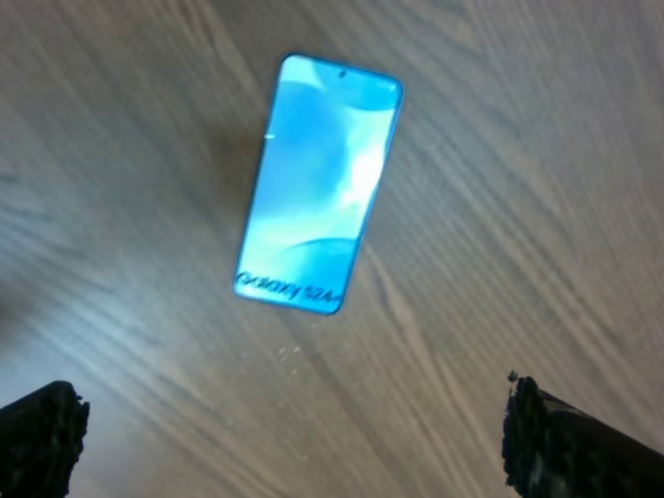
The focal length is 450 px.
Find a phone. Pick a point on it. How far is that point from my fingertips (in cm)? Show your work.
Where the fingertips would meet: pixel (295, 408), depth ≈ 9.5 cm
Phone: pixel (336, 101), depth ≈ 26.9 cm
Ahead = object depth - fingertip depth = 26.9 - 9.5 = 17.4 cm
Right of the fingertips ≈ 2.3 cm
Down from the fingertips ≈ -12.2 cm
Straight-line distance = √(ahead² + right² + down²) = √(17.4² + 2.3² + (-12.2)²) = 21.4 cm
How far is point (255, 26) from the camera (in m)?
0.26
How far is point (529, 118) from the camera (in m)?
0.28
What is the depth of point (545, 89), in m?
0.28
